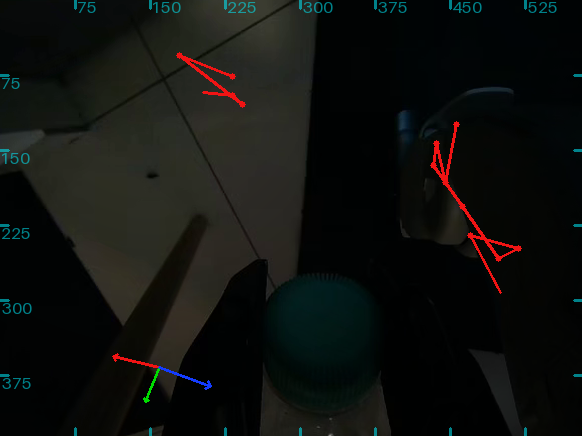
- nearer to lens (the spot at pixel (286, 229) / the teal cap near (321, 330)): the teal cap near (321, 330)
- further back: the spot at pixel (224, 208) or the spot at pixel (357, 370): the spot at pixel (224, 208)
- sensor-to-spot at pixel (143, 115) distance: 60.4 cm
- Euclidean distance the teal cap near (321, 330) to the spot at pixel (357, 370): 1.0 cm
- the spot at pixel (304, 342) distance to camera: 8.1 cm
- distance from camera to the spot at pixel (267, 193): 62.3 cm
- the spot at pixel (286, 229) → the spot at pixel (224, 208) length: 10.2 cm
